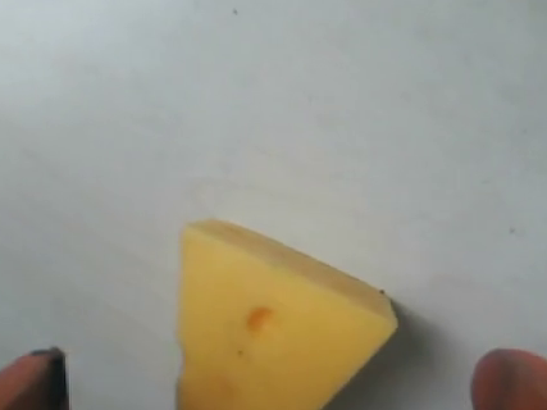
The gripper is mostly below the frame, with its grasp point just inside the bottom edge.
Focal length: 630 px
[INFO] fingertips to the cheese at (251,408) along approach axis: 0.015 m
